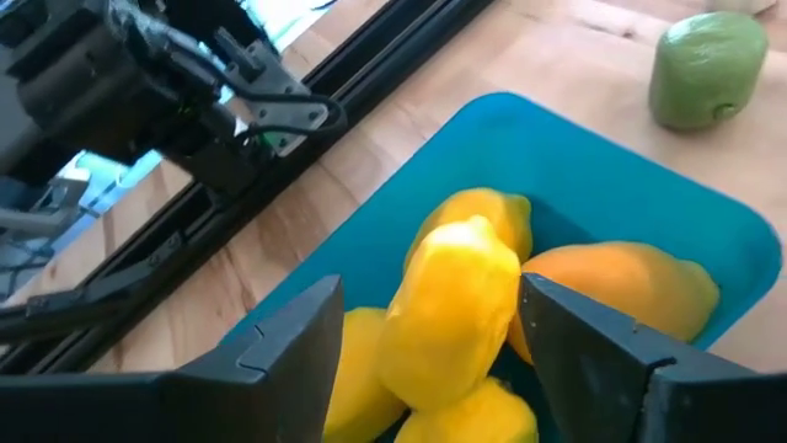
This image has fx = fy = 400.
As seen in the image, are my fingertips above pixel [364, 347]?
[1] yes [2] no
[1] yes
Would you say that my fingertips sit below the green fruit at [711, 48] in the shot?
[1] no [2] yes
[2] yes
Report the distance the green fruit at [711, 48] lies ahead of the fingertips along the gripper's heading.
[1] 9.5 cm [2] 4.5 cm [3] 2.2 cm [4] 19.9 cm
[1] 9.5 cm
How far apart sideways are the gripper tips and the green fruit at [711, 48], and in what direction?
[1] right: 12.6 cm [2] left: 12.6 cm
[1] right: 12.6 cm
